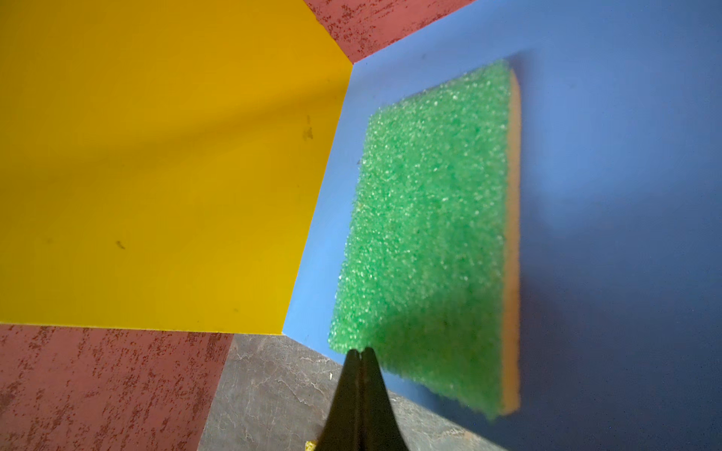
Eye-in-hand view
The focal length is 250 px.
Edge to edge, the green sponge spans 0.07 m.
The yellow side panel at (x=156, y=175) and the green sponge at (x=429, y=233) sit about 0.12 m from each other.
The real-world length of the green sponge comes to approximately 0.12 m.
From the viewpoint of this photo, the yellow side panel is 0.11 m away.
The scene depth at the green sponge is 0.10 m.
